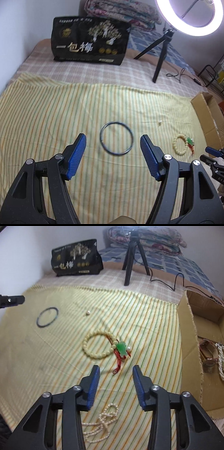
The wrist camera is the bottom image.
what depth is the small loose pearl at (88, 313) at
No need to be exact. roughly 237mm
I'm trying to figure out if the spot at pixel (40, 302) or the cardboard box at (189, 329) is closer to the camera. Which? the cardboard box at (189, 329)
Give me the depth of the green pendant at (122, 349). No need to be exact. roughly 178mm
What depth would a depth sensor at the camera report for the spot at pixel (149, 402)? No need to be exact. roughly 65mm
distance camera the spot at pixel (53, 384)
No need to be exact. roughly 156mm
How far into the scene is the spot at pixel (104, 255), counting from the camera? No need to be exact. roughly 592mm
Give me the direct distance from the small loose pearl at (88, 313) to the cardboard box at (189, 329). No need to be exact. roughly 212mm
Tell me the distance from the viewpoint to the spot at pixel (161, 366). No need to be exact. roughly 162mm
